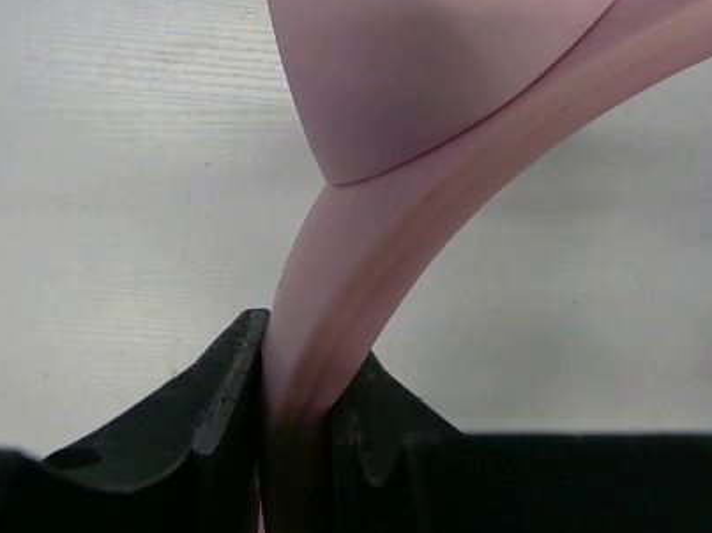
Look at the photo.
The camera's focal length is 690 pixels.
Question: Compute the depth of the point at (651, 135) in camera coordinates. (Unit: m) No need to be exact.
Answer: 0.41 metres from the camera.

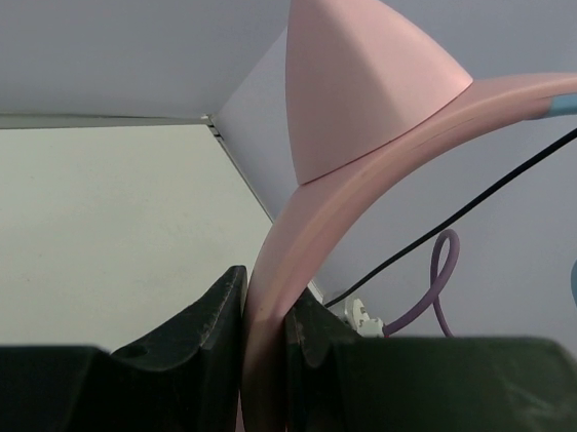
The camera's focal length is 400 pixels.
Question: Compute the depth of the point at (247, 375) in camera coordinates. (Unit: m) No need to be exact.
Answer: 0.10 metres from the camera.

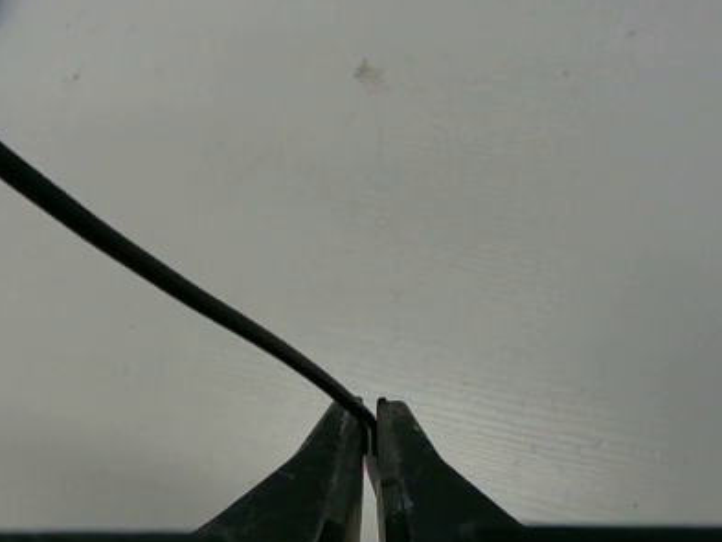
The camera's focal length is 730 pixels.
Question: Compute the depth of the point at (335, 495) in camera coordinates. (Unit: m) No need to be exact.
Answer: 0.10 metres from the camera.

